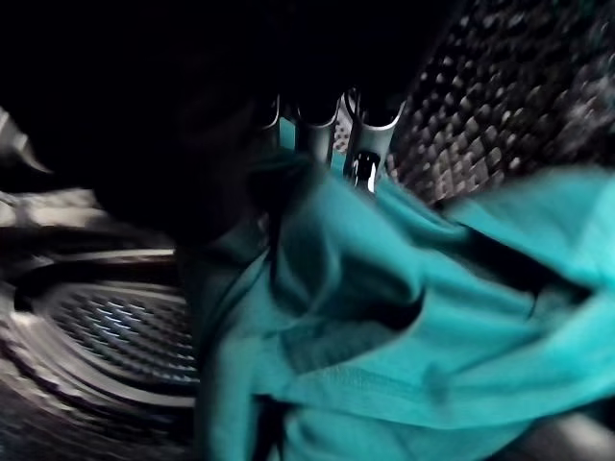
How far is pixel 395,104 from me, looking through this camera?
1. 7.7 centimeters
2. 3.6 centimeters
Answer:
1.
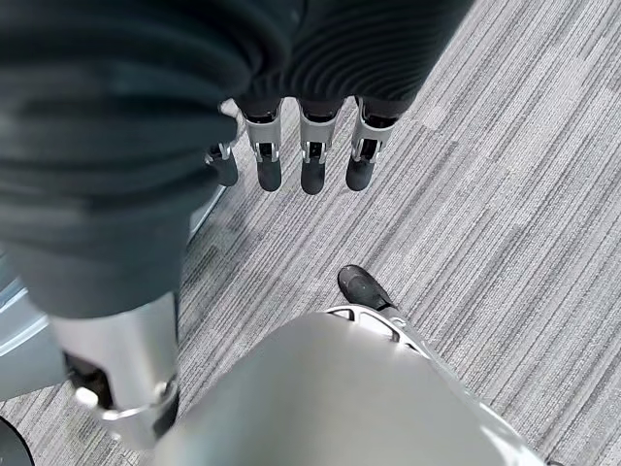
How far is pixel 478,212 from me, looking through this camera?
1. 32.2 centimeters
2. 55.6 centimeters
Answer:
2.
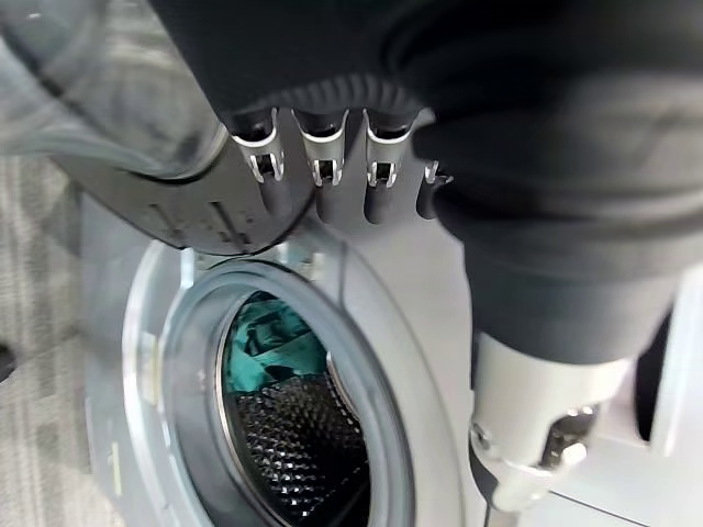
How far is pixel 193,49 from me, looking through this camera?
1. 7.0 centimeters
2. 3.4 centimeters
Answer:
1.
